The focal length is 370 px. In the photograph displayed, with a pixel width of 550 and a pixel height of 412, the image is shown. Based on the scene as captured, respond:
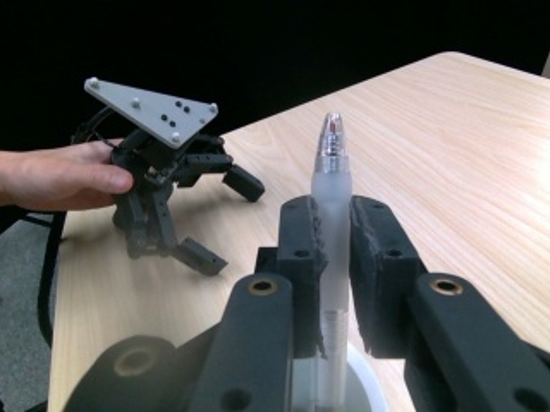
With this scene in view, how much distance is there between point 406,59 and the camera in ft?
3.52

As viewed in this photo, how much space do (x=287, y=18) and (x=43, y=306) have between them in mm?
796

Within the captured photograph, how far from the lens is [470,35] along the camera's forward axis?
109.5 centimetres

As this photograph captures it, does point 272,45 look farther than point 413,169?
Yes

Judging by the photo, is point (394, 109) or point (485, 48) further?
point (485, 48)

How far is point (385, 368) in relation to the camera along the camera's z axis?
8.90 inches

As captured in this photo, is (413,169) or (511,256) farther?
(413,169)

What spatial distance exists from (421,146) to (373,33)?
72.8 centimetres

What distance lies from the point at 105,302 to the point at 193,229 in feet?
0.33

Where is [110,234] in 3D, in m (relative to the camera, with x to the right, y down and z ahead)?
(-0.167, 0.029, 0.392)

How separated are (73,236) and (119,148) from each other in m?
0.15

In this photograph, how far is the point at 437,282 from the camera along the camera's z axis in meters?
0.07

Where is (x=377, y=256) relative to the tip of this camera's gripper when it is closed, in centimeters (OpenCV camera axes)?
(0.5, 0.4, -3.6)

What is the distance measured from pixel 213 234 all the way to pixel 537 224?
27.8 centimetres

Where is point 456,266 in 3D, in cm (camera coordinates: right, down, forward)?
(13.5, 4.6, 27.0)

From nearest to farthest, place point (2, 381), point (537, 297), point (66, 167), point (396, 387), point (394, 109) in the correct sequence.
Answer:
point (396, 387) → point (537, 297) → point (66, 167) → point (394, 109) → point (2, 381)

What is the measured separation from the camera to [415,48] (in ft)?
3.49

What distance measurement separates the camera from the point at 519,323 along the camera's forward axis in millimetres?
227

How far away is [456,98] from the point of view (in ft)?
1.52

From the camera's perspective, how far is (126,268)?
0.35 meters

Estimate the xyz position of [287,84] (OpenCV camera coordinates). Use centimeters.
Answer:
(3.6, -32.0, 98.5)

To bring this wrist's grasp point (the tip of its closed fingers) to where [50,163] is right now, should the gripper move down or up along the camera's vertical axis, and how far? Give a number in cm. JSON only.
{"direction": "up", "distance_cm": 3.9}

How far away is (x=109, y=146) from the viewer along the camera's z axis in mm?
329

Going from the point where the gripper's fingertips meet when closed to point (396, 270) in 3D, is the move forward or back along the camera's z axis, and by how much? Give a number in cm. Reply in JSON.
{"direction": "back", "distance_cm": 3.8}

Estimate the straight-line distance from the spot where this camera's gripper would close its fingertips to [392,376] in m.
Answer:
0.16

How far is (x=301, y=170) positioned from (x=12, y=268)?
4.932 ft

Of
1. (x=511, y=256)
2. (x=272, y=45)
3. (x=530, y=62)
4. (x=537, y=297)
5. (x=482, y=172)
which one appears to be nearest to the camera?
(x=537, y=297)
